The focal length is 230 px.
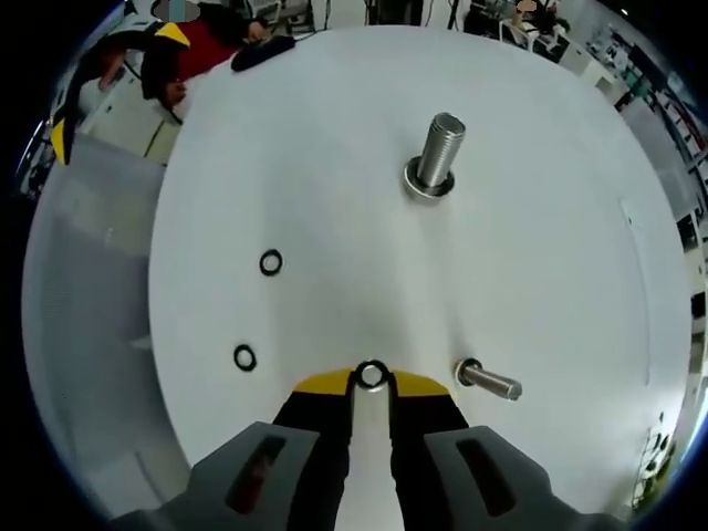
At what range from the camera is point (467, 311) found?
0.463ft

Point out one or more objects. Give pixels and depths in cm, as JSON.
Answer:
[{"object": "thin washer", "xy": [371, 375], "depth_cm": 11.7}, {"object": "small bolt", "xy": [486, 379], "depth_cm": 9.5}]

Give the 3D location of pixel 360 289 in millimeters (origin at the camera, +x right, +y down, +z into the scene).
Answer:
(-1, 12, 147)

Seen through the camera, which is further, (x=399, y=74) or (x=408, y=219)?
(x=399, y=74)

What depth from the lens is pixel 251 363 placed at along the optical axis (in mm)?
137

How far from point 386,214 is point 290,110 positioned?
0.515 feet

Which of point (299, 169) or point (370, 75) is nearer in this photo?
point (299, 169)

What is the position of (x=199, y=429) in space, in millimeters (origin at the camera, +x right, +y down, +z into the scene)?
(-131, 129, 123)

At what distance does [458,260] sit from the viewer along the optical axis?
0.489 feet

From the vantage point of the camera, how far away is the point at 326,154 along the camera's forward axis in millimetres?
173

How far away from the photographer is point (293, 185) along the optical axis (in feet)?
0.547

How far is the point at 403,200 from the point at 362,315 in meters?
0.085

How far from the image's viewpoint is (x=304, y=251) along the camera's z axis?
0.505 feet

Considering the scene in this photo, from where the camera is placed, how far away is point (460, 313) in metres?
0.141

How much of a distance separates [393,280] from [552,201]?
0.175 m

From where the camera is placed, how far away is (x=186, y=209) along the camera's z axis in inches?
6.62

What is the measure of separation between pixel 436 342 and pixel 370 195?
0.110m
